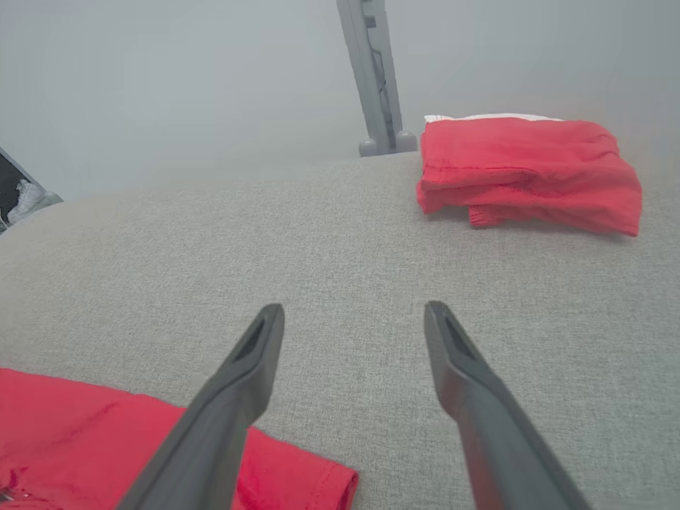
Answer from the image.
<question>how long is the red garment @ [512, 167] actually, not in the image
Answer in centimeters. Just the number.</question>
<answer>14.6</answer>
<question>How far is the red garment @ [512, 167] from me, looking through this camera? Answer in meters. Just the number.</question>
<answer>0.236</answer>
